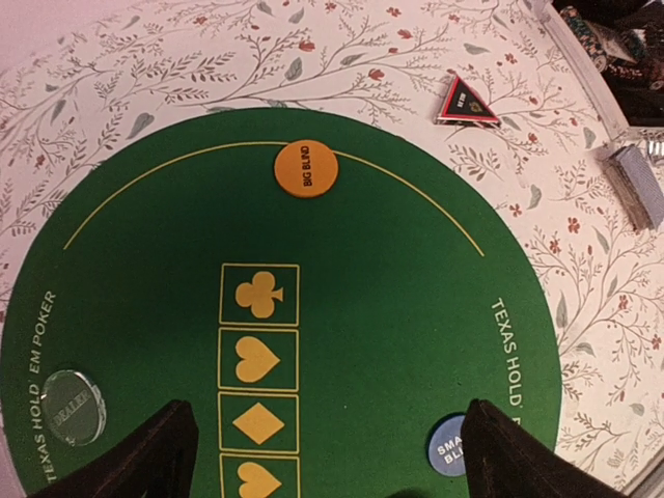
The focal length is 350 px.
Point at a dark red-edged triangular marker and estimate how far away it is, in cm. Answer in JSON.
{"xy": [464, 108], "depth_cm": 28.7}
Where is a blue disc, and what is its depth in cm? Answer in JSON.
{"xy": [446, 451], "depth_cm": 21.4}
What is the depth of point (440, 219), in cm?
26.5
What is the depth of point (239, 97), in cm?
28.6
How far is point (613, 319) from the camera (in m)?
0.25
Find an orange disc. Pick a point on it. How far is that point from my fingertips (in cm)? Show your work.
Where the fingertips would meet: at (330, 423), depth ~ 9.4 cm
Orange disc: at (305, 165), depth ~ 26.5 cm
Forward = object depth - fingertip depth = 26.5 - 9.4 = 17.1 cm
Right of the fingertips ~ -1.8 cm
Down from the fingertips ~ -11.2 cm
Distance = sqrt(forward**2 + right**2 + down**2) = sqrt(17.1**2 + (-1.8)**2 + (-11.2)**2) = 20.5 cm
